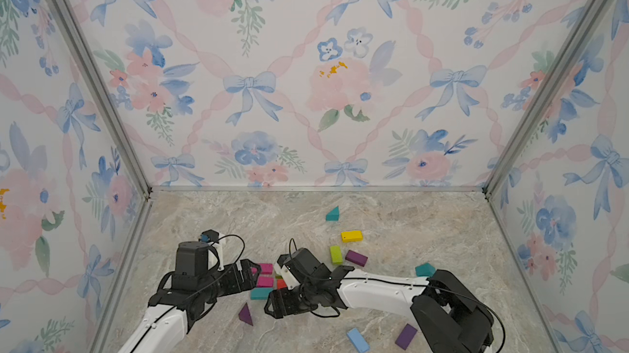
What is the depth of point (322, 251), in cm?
107.2
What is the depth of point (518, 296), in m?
0.982
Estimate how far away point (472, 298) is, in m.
0.558
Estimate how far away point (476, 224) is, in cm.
114.5
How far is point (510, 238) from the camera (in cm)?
116.6
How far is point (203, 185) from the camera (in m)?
1.270
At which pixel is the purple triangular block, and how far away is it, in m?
(245, 314), 0.926 m
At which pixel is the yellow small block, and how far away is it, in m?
(347, 237), 1.101 m
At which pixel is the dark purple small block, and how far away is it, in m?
(360, 259), 1.057 m
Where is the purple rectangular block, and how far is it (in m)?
(405, 338), 0.904 m
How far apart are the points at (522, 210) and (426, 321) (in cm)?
77.6
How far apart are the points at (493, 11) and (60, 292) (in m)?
1.195
